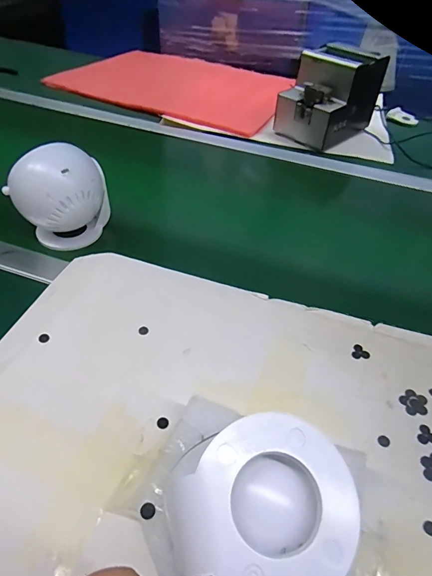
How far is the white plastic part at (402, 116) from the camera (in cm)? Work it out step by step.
Endpoints: (388, 111), (417, 124)
Physical span ≈ 7.5 cm
Span in the image = √((417 − 388)² + (124 − 111)²) = 32 px
Focal length ≈ 380 px
Depth = focal length × physical span / span in the image = 380 × 7.5 / 32 = 89.1 cm
